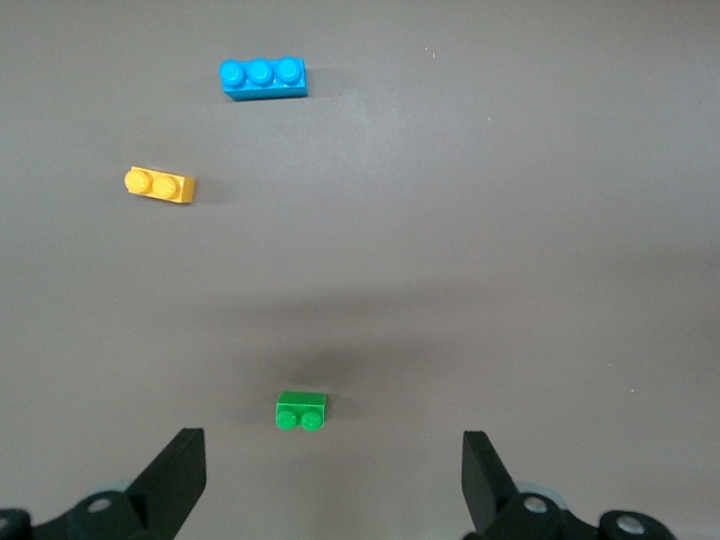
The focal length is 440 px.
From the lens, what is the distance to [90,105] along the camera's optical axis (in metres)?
0.530

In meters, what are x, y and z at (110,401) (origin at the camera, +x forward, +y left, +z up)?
(0.594, 0.347, -0.173)

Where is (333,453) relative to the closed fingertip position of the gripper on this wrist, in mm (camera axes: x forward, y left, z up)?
(454, 32, -192)

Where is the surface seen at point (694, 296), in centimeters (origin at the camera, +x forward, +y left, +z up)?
(59.7, -45.7, -3.0)

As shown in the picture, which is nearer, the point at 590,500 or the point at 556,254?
the point at 556,254

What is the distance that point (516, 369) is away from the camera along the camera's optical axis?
0.606 metres

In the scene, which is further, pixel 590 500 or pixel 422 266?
pixel 590 500

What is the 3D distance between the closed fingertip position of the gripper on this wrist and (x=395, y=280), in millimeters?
422

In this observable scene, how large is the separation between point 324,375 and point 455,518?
296 mm

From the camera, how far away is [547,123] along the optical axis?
1.812 feet

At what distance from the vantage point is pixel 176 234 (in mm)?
560

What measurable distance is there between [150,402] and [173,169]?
31.7cm

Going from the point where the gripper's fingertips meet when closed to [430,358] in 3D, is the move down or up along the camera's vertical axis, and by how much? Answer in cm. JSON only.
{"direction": "down", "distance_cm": 5.2}

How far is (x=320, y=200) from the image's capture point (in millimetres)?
559

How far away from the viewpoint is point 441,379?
60.5 centimetres

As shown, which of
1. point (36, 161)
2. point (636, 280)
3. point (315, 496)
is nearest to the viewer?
point (36, 161)

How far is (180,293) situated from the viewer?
1.876 feet

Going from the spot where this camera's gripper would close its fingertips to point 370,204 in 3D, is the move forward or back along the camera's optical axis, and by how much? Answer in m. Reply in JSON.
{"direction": "forward", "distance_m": 0.398}

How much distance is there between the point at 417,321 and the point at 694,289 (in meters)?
0.385

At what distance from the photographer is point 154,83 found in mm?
529

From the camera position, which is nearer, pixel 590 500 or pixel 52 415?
pixel 52 415

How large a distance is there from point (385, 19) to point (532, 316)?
0.426m

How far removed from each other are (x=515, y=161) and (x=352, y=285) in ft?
0.868

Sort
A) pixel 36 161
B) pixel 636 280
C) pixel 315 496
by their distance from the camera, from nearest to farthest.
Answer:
pixel 36 161 < pixel 636 280 < pixel 315 496

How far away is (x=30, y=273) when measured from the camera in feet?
1.839

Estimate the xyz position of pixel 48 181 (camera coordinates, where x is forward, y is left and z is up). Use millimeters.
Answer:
(542, 395, 117)

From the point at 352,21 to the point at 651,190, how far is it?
44.2 cm
